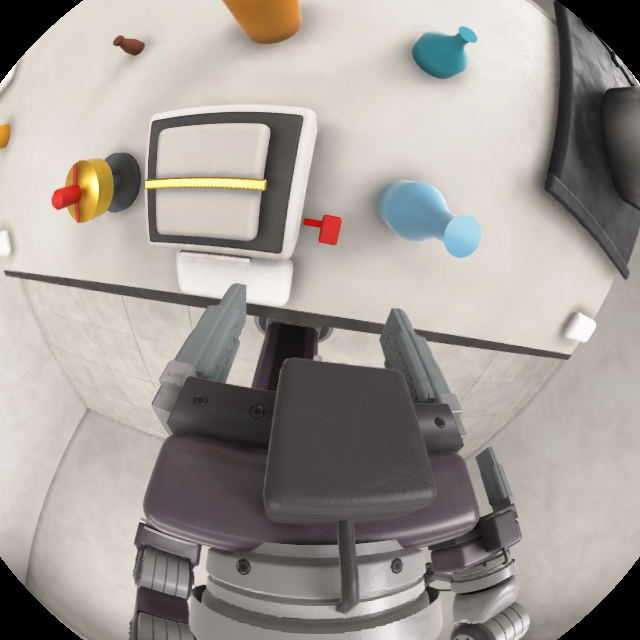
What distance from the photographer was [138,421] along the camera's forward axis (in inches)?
95.04

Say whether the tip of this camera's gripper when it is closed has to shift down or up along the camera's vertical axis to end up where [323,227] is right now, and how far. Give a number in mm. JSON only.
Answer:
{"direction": "up", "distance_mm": 95}

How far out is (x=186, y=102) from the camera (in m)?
0.192

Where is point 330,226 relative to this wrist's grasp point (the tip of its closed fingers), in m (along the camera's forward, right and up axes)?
(0.086, 0.013, 0.096)

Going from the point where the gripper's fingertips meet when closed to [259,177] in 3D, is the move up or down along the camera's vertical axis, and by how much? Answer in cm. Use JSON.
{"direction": "up", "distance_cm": 11.6}

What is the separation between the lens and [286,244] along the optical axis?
0.753 ft

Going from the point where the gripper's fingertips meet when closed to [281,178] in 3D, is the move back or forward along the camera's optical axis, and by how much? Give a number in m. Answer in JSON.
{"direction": "forward", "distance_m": 0.030}

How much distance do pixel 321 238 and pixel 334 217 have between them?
27 mm

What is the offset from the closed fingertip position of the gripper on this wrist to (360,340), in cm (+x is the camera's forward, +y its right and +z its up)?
(138.0, 26.4, -13.7)

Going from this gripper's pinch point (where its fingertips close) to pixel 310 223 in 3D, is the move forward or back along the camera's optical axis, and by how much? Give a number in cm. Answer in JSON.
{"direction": "forward", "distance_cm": 8.9}

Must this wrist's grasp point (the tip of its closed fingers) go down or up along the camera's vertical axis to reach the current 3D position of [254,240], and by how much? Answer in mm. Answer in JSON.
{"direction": "up", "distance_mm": 74}

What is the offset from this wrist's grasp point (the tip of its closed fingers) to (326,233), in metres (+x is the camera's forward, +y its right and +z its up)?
(0.090, 0.009, 0.089)

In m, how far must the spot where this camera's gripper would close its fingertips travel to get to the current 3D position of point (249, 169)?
0.133

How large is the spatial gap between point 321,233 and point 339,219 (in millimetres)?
25

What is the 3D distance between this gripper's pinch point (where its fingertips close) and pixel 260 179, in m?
0.119

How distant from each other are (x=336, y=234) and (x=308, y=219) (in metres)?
0.035

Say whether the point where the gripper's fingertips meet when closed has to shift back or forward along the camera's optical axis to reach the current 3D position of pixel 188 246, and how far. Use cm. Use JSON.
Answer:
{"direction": "forward", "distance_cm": 6.8}

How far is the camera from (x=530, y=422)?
6.755ft

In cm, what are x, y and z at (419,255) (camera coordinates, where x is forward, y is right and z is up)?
(32.9, 14.9, 9.7)

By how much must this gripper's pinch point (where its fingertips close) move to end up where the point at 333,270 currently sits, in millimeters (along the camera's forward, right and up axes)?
(188, 21, 68)
